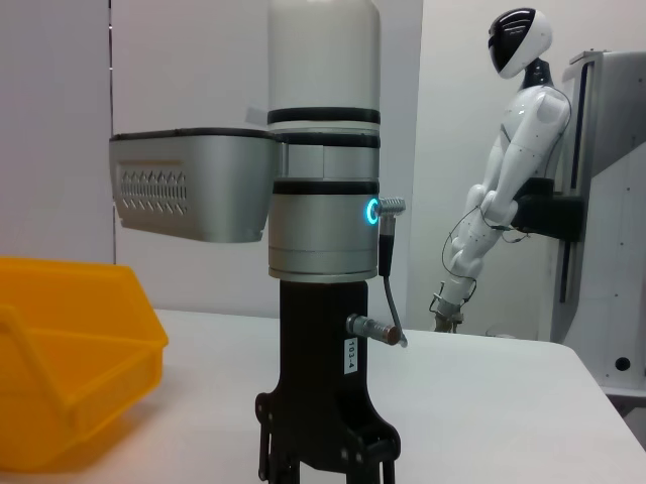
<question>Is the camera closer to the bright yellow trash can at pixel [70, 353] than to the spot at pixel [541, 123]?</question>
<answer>Yes</answer>
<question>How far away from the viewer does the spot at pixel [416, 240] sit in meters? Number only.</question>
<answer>2.55</answer>
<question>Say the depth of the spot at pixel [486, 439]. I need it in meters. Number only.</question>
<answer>0.50</answer>
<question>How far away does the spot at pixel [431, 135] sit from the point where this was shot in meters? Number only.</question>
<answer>2.48</answer>
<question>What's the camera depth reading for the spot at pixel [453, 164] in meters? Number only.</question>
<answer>2.48</answer>
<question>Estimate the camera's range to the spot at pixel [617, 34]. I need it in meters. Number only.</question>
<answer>2.34</answer>
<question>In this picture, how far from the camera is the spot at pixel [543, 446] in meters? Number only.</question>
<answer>0.49</answer>
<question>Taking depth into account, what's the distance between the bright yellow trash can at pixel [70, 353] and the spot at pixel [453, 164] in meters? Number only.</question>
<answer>2.14</answer>
